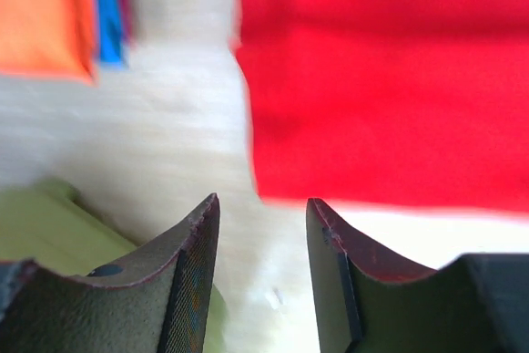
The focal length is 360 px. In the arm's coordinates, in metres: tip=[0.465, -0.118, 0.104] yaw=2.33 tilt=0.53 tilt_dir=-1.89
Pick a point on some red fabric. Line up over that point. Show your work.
Red fabric: at (401, 60)
Going straight down, the gripper lands at: (301, 137)
Gap right in the image ≈ 0.052 m
Gap up in the image ≈ 0.050 m
Image right, in the arm's axes = (cos(yaw), sin(yaw)) = (cos(2.33), sin(2.33)) = (-0.688, 0.725)
Image up, in the arm's axes = (-sin(yaw), cos(yaw)) = (-0.725, -0.688)
Move = gap right × image right + gap up × image up = 0.052 × (-0.688, 0.725) + 0.050 × (-0.725, -0.688) = (-0.072, 0.003) m
New position = tip + move = (0.465, -0.118) + (-0.072, 0.003) = (0.393, -0.115) m
Distance to move = √((-0.072)² + 0.003²) = 0.072 m
Lined up before the move (within 0.02 m)? 0.072 ≥ 0.02, so no
